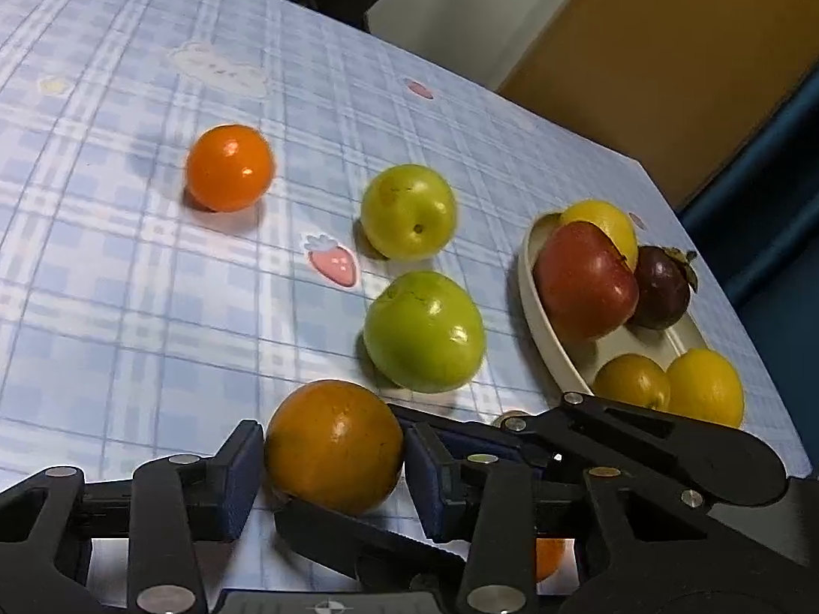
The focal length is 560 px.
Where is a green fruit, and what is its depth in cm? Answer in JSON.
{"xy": [423, 331], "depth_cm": 19.7}
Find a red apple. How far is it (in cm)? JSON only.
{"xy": [585, 284], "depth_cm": 24.7}
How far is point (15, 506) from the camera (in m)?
0.081
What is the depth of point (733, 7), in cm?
49.5
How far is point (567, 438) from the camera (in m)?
0.157
